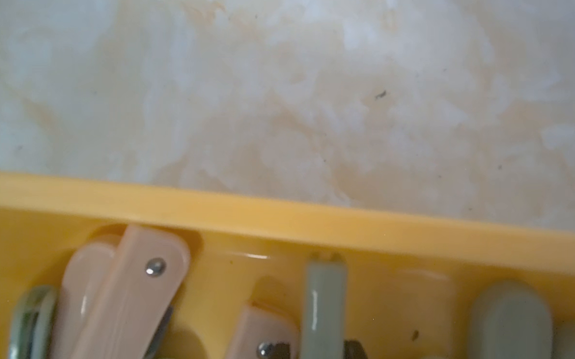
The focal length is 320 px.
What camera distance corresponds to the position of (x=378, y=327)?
0.346 ft

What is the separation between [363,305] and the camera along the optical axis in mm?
107

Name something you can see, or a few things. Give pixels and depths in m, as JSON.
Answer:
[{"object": "sage-green fruit knife", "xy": [321, 309], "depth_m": 0.079}]

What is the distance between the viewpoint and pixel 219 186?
0.120 m

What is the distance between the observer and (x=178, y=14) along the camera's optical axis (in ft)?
0.414

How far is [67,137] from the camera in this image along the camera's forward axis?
0.131 meters

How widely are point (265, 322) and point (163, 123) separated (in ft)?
0.247

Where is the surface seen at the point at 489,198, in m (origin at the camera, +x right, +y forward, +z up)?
(0.069, 0.105, -0.006)

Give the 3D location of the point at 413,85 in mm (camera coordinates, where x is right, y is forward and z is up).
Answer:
(46, 111, 31)

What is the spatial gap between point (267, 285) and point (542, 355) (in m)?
0.083

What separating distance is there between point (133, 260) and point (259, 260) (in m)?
0.036

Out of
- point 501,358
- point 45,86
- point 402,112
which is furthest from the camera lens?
point 45,86

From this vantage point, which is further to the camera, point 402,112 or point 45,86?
point 45,86

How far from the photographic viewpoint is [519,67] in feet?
0.344

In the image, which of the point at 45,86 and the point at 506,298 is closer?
the point at 506,298

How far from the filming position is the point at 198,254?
11.0 cm

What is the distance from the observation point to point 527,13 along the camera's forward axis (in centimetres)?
10.5

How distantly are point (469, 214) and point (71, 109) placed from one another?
151 mm
